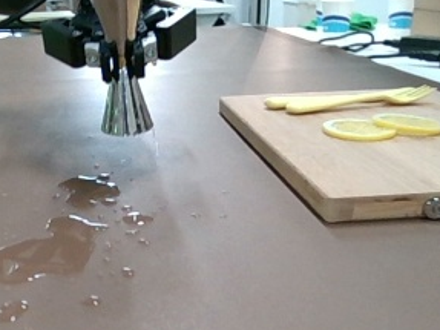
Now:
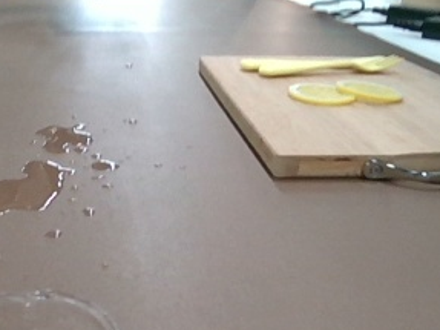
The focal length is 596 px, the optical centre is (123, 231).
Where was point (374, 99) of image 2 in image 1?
[416, 131]
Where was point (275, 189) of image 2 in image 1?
[330, 236]
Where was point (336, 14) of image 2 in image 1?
[347, 48]
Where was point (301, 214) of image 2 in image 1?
[366, 263]
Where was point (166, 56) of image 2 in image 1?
[182, 98]
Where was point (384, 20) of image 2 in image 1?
[397, 52]
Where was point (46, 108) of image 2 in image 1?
[66, 158]
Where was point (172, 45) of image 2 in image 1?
[187, 87]
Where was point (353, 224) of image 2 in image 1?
[428, 273]
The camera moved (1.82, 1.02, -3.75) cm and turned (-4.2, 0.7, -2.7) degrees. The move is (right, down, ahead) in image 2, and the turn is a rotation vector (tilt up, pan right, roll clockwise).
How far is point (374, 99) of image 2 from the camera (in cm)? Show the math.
In image 1: (416, 131)
Lens distortion: small
Without the rotation = (416, 131) rotated by (4.2, -0.7, 2.7) degrees = (417, 100)
Shift in x = 417 - 374 = 43 px
Pixels from centre = 417 - 123 = 294 px
Depth = (focal length * move right - pixels from centre * move ahead) / shift = (596 * 1.82 - 294 * (-3.75)) / 43 = (1084.72 - (-1102.5)) / 43 = 2187.22 / 43 = 50.9 cm
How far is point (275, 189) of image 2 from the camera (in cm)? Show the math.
In image 1: (330, 236)
Lens distortion: small
Without the rotation = (330, 236) rotated by (4.2, -0.7, 2.7) degrees = (323, 202)
Shift in x = 323 - 275 = 48 px
Pixels from centre = 323 - 123 = 200 px
Depth = (focal length * move right - pixels from centre * move ahead) / shift = (596 * 1.82 - 200 * (-3.75)) / 48 = (1084.72 - (-750)) / 48 = 1834.72 / 48 = 38.2 cm
